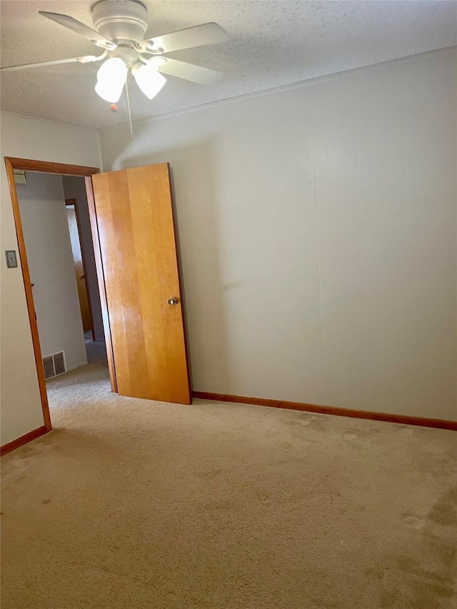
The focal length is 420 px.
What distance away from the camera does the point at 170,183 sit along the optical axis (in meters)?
3.44

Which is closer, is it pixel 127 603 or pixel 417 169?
pixel 127 603

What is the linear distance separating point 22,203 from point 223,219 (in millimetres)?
2324

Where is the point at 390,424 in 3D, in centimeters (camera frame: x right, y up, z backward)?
(116, -86, -303)

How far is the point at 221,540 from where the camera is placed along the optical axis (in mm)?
2027

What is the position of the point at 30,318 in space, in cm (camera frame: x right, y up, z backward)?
(-150, -11, -320)

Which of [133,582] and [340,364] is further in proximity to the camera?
[340,364]

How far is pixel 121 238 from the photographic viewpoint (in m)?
3.68

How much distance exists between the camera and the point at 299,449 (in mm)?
2793

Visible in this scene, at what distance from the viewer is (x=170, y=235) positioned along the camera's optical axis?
3463 millimetres

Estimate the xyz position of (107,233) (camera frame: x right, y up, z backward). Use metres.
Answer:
(-1.07, 0.62, -3.74)

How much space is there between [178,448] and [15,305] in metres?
1.57

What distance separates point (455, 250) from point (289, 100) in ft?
5.06

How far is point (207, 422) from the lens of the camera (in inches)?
129

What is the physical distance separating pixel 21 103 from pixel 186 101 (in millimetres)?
1160

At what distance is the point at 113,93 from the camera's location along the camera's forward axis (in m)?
1.84

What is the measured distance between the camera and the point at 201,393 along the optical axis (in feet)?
12.4

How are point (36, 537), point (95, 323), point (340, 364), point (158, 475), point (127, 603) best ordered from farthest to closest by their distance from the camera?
point (95, 323), point (340, 364), point (158, 475), point (36, 537), point (127, 603)

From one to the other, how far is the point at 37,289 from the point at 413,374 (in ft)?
12.4

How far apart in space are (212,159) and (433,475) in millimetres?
2666

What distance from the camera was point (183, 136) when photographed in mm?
3447

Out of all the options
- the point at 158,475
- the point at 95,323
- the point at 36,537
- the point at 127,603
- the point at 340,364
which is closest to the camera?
the point at 127,603

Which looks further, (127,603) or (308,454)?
(308,454)
